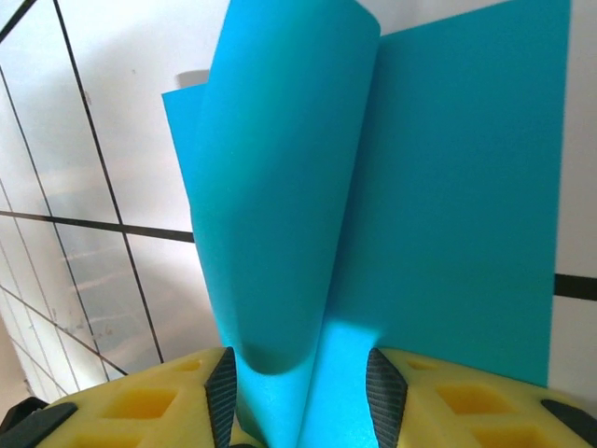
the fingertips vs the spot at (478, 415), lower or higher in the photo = higher
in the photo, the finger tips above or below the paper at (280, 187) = below
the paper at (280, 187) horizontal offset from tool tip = left 0.5 cm
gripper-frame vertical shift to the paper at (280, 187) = up 5.0 cm
